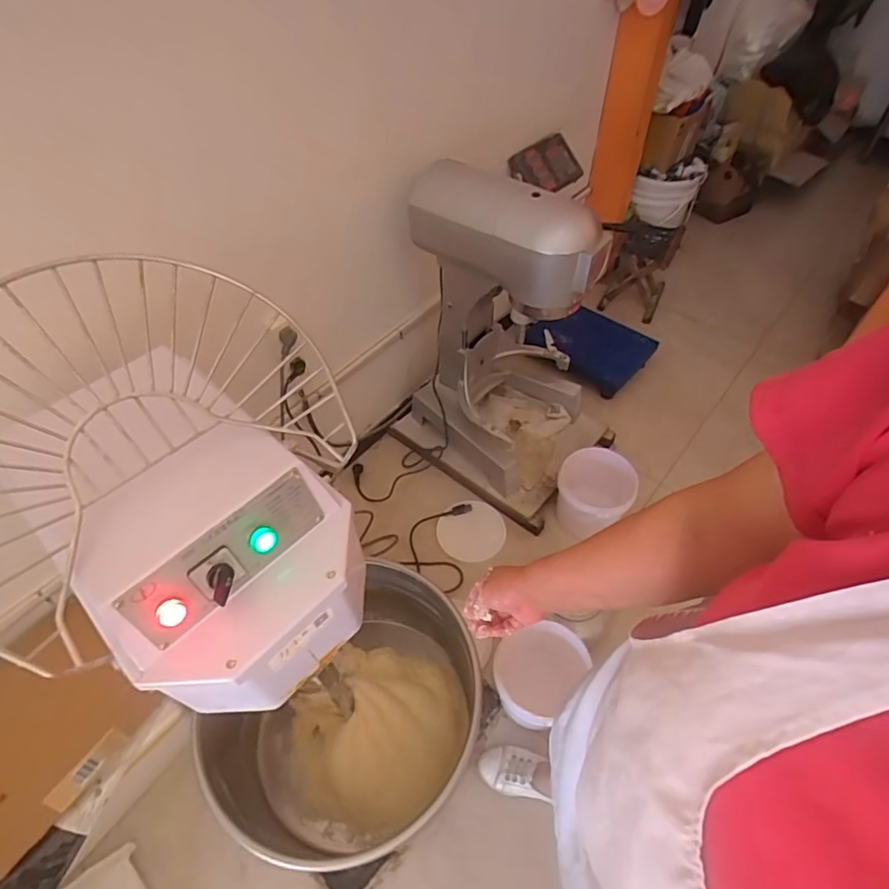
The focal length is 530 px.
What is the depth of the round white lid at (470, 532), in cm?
140.2
